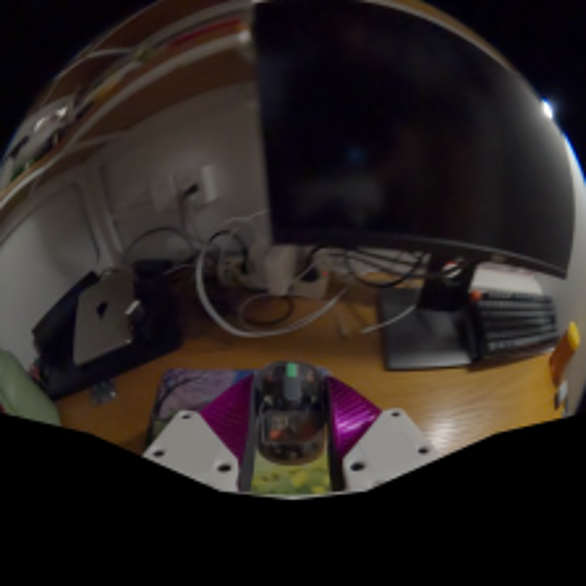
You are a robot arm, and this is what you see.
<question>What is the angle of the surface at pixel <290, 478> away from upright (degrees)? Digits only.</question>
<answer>90</answer>
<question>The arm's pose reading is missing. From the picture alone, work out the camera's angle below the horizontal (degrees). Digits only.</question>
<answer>39</answer>
